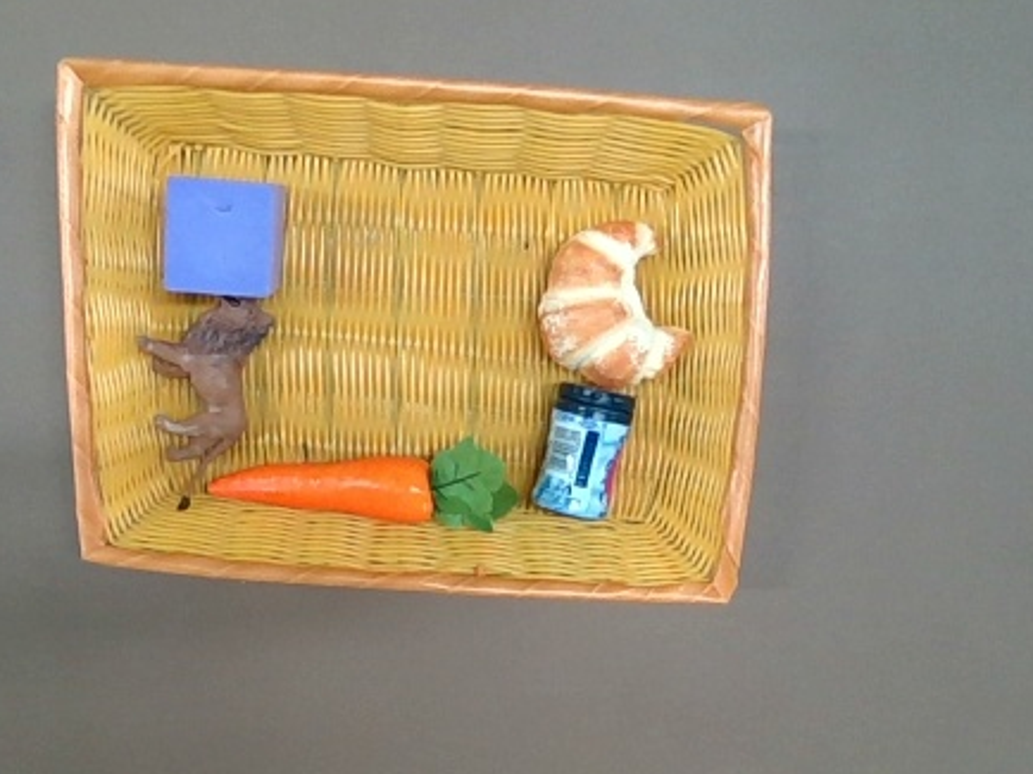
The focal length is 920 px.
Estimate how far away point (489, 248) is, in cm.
56.5
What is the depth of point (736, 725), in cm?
62.0
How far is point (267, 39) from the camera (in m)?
0.543
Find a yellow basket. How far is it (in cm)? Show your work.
Position in the image: (439, 194)
Endpoints: (66, 313), (759, 355)
Apparent span = sqrt((759 - 66)^2 + (355 - 313)^2) = 694 px
True span ≈ 39.0 cm
Depth = focal length * true span / apparent span = 920 * 39.0 / 694 = 51.7 cm
